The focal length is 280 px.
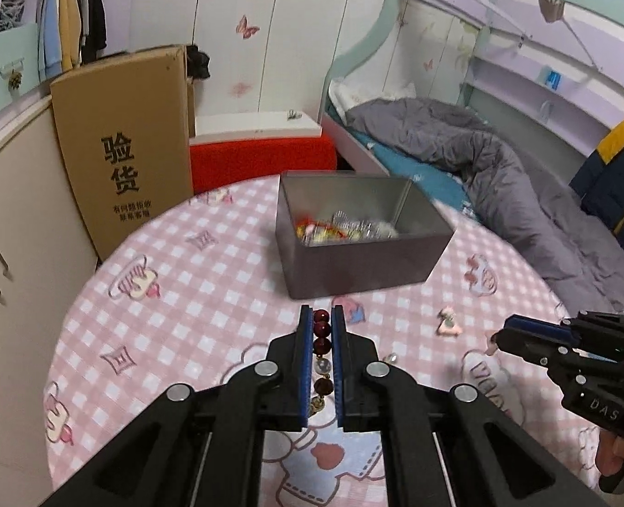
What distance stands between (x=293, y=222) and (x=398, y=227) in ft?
0.513

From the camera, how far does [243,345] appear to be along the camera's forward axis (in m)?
0.202

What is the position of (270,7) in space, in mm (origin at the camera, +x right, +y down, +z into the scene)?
(-222, -1224, 1018)

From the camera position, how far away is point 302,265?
0.206 meters

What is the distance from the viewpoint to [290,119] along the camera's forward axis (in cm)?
137.2

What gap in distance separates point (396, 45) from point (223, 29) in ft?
3.368

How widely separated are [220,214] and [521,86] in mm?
2015

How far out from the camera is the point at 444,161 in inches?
43.17

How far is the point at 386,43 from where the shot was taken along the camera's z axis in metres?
1.330

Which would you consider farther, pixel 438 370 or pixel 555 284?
pixel 555 284

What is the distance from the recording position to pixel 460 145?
1.022 meters

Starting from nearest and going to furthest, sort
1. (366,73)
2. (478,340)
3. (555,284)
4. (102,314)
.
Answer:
(102,314)
(478,340)
(555,284)
(366,73)

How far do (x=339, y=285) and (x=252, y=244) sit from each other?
0.318ft

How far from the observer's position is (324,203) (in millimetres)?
286

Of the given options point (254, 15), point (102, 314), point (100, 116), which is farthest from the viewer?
point (254, 15)

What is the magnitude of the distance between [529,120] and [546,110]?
16.6cm

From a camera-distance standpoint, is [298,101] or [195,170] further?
[298,101]

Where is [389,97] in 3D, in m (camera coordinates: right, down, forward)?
(0.475, -0.965, 1.537)

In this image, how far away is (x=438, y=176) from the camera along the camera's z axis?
1.088 metres

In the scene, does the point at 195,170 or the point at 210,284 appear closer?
the point at 210,284

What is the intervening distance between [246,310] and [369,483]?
0.161 meters

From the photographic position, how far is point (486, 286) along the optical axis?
278 mm

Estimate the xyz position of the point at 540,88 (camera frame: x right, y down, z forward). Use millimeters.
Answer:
(1412, -1014, 1100)
